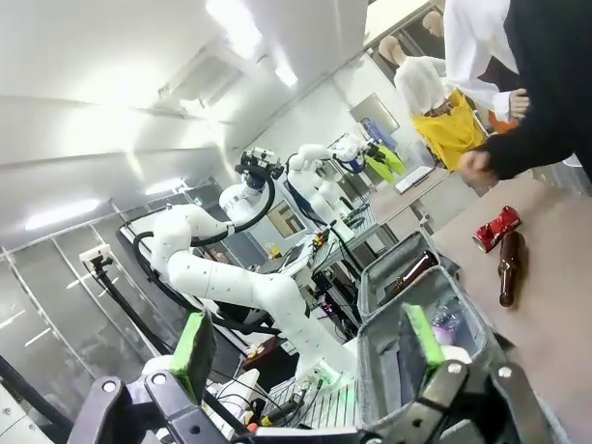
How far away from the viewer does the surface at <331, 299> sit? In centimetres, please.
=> The camera is 252.4 centimetres from the surface at <331, 299>.
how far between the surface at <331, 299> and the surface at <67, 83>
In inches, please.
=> My estimate is 100.7 inches.
